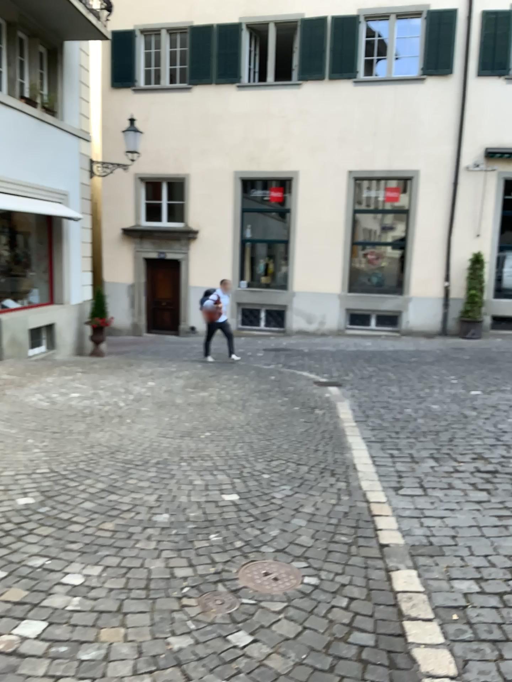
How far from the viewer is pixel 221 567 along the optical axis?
2760 millimetres

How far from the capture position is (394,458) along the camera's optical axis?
461cm

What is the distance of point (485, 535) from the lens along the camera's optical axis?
10.4ft

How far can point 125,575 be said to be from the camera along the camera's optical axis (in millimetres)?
2639

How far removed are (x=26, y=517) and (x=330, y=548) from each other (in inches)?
67.3

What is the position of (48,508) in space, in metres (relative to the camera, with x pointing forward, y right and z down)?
(3.37, -1.23, 1.00)

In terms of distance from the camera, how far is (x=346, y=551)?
117 inches

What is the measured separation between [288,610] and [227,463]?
6.59 feet

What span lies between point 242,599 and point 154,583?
1.35ft

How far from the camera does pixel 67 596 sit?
244cm

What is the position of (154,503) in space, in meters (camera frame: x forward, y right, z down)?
(3.53, -0.63, 1.02)

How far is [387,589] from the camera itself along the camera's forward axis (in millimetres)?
2617

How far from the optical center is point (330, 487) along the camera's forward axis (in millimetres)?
3936

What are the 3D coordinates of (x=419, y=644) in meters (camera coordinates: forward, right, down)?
(2.22, 0.63, 1.19)

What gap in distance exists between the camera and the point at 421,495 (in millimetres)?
3793
